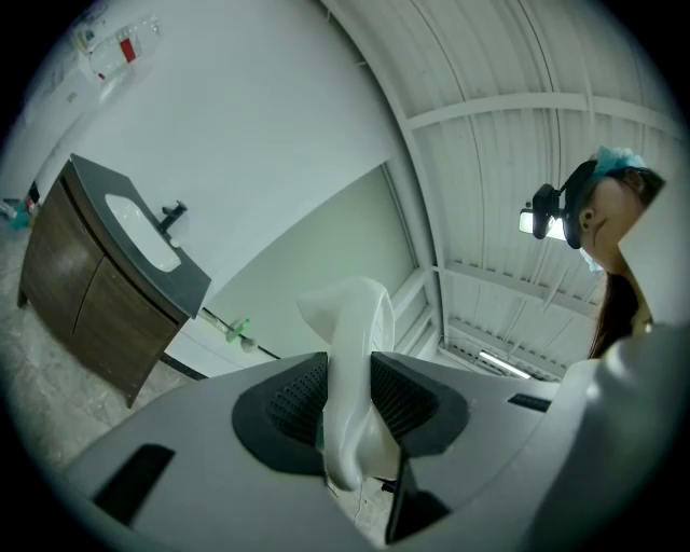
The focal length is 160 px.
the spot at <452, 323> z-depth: 321 cm
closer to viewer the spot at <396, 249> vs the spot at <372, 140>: the spot at <372, 140>
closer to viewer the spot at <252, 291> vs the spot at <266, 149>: the spot at <266, 149>
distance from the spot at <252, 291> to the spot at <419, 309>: 276 cm
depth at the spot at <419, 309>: 287 cm
